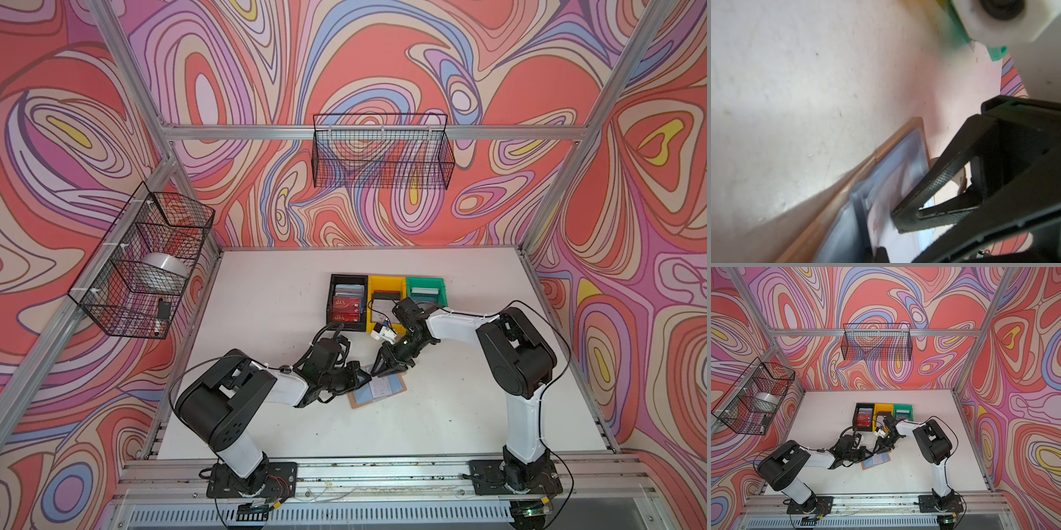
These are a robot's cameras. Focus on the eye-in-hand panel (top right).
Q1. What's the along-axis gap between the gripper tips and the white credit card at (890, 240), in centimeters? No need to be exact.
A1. 2

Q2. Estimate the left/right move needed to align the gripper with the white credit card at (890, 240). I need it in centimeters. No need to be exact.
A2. right 1

